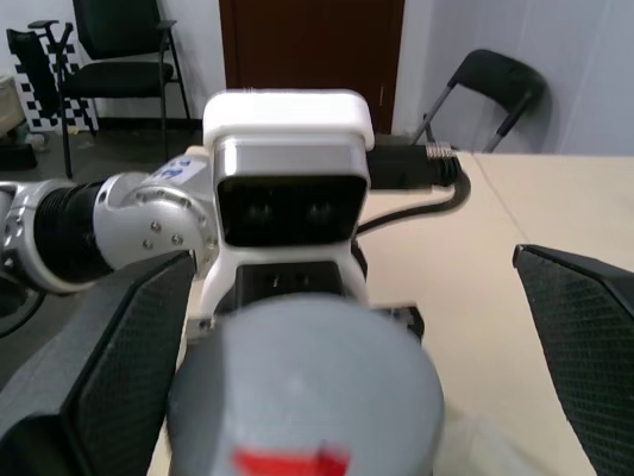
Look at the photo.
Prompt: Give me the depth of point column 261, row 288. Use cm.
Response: 14.5 centimetres

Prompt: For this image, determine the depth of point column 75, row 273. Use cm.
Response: 25.6 centimetres

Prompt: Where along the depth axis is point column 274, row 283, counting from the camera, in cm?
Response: 14.7 centimetres

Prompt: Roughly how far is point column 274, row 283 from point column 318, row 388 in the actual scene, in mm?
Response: 72 millimetres

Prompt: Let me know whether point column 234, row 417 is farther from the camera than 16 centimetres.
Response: no

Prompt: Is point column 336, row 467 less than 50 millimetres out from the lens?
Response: no

